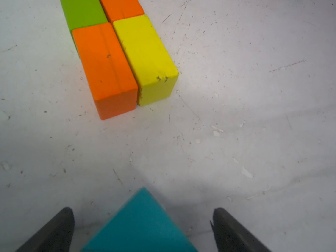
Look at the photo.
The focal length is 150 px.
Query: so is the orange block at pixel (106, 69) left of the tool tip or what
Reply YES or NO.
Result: YES
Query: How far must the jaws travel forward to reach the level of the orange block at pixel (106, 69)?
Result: 48 millimetres
